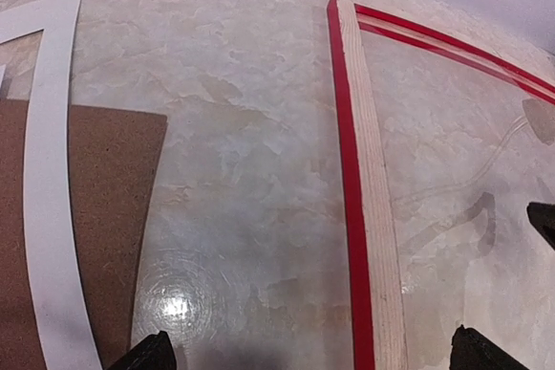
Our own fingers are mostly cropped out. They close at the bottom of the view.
Query: Robot: what's my move to the brown backing board at (116, 144) in my own frame, on all axes, in centimetres?
Result: left 9.4, up 4.2, forward 7.8
